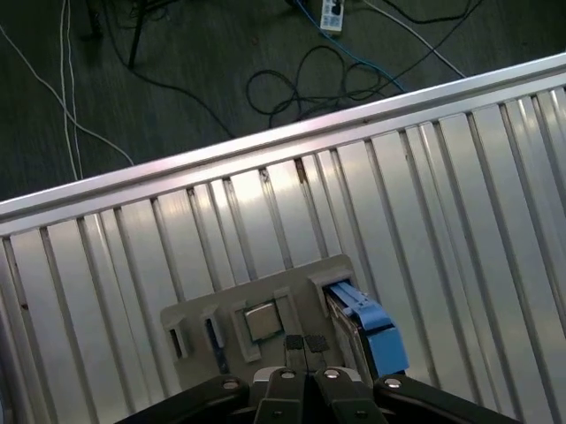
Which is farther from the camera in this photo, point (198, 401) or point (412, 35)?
point (412, 35)

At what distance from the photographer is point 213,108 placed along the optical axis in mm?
1220

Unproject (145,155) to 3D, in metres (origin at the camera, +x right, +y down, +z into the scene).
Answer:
(-0.467, -0.211, 1.207)

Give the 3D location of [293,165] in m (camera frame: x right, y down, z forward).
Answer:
(0.013, -0.055, 0.381)

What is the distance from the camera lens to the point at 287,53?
123.8 cm

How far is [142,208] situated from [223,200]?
0.086m

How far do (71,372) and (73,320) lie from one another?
54 mm

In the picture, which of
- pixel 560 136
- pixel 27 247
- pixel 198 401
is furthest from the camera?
pixel 560 136

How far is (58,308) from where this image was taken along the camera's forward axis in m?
0.366

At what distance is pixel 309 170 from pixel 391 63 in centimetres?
107.7

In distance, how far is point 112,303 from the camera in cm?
36.9

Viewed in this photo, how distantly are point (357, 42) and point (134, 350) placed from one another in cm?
124.7

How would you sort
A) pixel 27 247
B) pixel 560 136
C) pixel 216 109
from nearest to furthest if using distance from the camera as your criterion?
pixel 27 247, pixel 560 136, pixel 216 109

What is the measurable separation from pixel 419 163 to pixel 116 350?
0.385 meters

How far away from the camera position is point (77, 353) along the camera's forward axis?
366mm

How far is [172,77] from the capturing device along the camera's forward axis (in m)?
1.217

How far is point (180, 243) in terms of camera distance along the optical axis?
1.227ft

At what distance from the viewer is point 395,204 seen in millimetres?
384

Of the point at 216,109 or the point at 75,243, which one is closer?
the point at 75,243

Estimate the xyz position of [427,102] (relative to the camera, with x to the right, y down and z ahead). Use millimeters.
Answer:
(164, -127, 389)

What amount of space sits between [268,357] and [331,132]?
250 mm

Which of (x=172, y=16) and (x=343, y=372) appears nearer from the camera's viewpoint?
(x=343, y=372)

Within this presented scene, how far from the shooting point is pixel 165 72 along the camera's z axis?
121.7 centimetres
